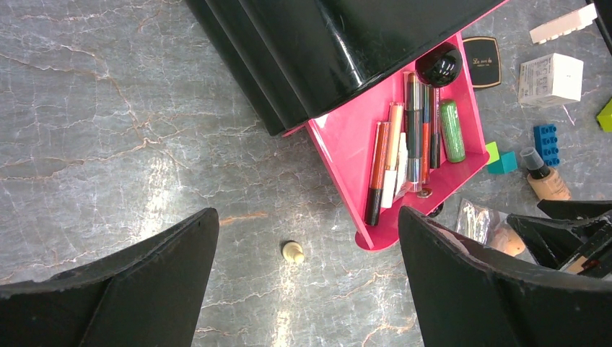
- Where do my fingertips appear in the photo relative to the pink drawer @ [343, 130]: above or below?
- below
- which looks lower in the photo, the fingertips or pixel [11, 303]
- pixel [11, 303]
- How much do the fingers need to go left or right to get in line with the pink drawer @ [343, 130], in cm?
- 3.2 cm right
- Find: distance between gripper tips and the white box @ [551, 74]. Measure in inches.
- 17.1 in
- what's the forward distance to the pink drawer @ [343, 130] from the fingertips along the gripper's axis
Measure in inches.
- 5.1 in
